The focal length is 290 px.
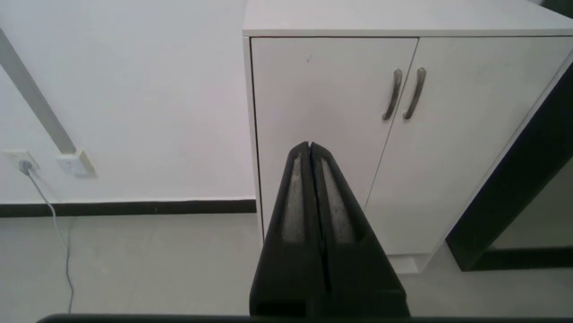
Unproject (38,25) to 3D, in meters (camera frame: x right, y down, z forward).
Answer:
(-0.514, -0.291, 0.610)

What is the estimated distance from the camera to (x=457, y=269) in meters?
0.940

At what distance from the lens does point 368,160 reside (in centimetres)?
55.5

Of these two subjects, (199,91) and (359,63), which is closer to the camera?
(359,63)

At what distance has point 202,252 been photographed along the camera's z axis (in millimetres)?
944

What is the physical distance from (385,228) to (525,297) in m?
0.577

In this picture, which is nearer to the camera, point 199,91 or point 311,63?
point 311,63

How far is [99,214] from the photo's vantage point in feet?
3.346

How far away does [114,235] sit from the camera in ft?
3.210

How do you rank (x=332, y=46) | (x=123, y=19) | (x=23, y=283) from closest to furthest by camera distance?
(x=332, y=46) < (x=123, y=19) < (x=23, y=283)

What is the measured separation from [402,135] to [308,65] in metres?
0.219

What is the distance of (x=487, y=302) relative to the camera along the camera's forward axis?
2.876 feet

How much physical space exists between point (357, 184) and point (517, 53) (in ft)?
1.080

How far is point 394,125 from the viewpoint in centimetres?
49.8

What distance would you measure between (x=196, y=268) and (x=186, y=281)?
4.5 cm

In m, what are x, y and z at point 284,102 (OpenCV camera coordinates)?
(-0.001, -0.095, 0.446)

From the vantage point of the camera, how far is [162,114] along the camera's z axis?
30.10 inches

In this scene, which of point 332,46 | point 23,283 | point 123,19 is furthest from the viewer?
point 23,283

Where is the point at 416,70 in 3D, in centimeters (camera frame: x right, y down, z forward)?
(19.5, -14.0, 43.0)

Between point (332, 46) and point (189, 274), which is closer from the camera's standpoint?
point (332, 46)

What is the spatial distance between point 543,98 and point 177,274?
0.970m

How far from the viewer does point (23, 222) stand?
3.299 ft

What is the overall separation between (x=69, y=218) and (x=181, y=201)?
40.7 centimetres
